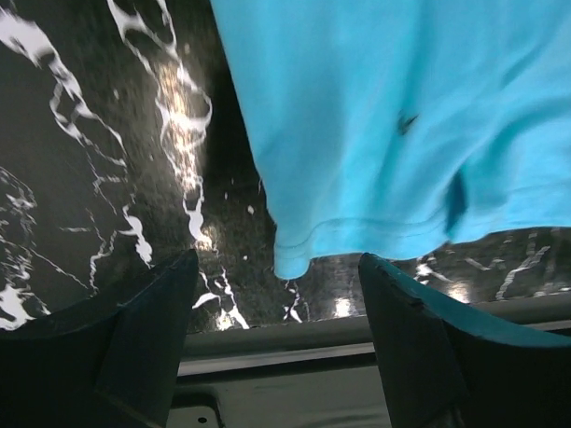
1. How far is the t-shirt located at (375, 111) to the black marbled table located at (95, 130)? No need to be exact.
Approximately 134 mm.
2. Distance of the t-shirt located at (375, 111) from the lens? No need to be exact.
Approximately 167 mm.
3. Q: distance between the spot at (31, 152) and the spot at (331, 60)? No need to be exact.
Approximately 151 mm.
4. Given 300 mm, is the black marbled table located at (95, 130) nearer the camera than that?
Yes.
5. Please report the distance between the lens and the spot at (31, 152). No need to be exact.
Approximately 177 mm.
